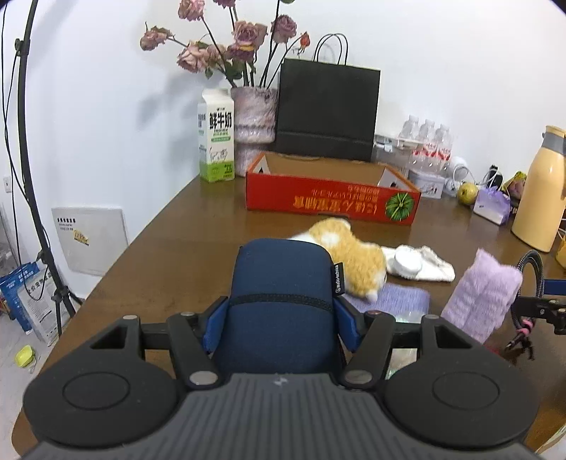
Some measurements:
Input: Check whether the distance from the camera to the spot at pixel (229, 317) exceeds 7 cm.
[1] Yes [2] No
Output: [1]
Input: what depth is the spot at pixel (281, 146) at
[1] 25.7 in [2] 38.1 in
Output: [1]
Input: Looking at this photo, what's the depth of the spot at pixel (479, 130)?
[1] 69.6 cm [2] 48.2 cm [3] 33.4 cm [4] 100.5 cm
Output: [1]
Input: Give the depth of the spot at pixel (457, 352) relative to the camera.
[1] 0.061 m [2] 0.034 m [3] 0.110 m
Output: [1]
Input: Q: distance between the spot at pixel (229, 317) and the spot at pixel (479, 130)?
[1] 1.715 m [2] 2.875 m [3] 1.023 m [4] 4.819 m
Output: [3]
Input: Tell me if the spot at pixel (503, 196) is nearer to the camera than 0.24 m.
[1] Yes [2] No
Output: [2]
